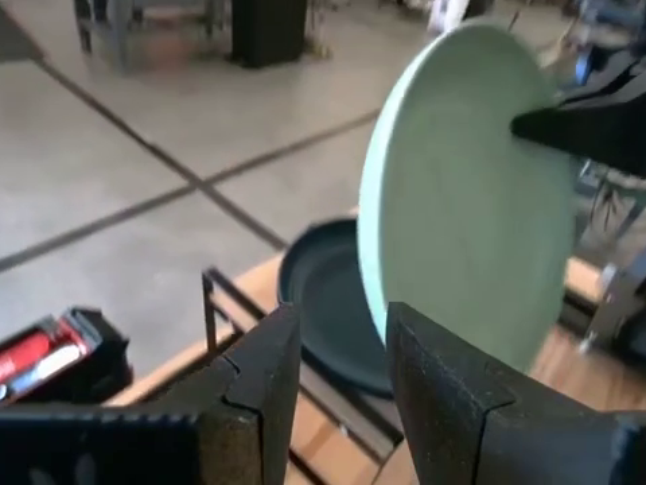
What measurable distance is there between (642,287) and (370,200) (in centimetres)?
54.9

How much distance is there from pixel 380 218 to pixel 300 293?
213mm

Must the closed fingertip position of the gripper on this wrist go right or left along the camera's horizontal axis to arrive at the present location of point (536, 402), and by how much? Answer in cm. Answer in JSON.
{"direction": "right", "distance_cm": 2.3}

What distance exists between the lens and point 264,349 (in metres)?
0.077

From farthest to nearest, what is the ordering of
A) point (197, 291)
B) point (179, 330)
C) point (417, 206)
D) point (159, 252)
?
point (159, 252) → point (197, 291) → point (179, 330) → point (417, 206)

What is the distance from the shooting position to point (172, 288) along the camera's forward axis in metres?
1.719

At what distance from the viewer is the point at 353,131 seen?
3.086 meters

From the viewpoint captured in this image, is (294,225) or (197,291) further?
(294,225)

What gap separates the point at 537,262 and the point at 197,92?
3.284 m

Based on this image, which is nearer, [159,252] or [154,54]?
[159,252]

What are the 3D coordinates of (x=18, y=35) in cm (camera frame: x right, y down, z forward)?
(-247.5, -167.7, 343.8)

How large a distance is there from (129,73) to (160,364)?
264.5 cm

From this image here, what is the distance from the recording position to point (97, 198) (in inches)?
81.71

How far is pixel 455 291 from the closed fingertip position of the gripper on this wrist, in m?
0.155

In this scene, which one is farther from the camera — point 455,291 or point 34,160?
point 34,160

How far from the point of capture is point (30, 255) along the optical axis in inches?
68.17

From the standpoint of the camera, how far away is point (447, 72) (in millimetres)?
224

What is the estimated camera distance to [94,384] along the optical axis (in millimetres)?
1032

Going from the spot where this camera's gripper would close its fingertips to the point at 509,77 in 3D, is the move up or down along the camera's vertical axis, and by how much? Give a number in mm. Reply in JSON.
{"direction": "up", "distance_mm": 115}

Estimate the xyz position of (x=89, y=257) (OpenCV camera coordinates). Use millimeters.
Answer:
(-971, 64, 1773)

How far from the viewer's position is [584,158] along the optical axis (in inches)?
10.64

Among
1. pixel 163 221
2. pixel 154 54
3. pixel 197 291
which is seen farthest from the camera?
pixel 154 54

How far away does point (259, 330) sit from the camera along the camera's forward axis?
0.086 meters

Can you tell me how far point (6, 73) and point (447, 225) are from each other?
12.049ft

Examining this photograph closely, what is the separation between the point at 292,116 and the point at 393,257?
3.053 meters

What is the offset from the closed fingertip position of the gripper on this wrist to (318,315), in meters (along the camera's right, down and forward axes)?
(-0.011, 0.040, 0.245)

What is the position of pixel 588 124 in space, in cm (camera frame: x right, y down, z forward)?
(15.6, -6.9, 26.0)
